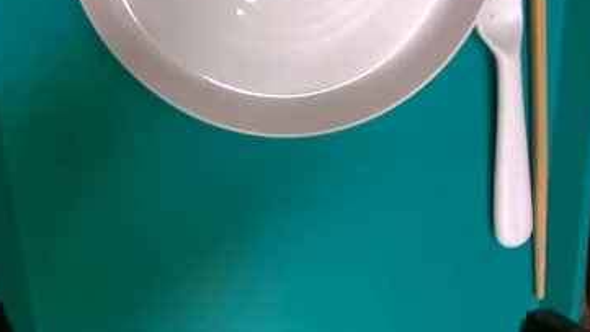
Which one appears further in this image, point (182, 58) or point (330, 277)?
point (330, 277)

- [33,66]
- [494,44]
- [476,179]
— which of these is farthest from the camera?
[476,179]

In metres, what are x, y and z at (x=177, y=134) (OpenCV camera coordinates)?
(-0.056, -0.015, 0.250)

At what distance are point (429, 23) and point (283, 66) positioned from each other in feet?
0.230

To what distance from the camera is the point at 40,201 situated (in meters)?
0.248

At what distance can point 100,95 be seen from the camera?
0.239m

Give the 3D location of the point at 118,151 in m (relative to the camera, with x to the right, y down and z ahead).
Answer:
(-0.084, -0.007, 0.248)

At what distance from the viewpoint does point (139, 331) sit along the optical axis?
276 mm

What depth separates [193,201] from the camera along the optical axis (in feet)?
0.858

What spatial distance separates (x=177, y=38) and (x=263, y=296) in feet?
0.459

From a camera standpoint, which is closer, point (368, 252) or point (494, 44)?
point (494, 44)

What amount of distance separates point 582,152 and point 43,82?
26.6 cm

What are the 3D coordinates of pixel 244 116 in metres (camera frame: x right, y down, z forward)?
(-0.023, -0.022, 0.237)

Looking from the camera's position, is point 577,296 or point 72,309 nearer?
point 72,309

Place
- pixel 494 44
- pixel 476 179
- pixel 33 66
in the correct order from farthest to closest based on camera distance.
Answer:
pixel 476 179 > pixel 494 44 > pixel 33 66

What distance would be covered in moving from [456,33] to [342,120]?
0.064 metres

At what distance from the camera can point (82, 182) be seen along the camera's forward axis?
249 mm

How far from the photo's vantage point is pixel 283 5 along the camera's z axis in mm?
237

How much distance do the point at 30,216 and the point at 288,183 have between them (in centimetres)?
12.6

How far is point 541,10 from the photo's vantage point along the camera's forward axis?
0.847 ft

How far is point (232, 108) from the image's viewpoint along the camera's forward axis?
0.237 meters

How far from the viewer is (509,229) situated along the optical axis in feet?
0.943

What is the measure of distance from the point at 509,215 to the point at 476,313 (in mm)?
62
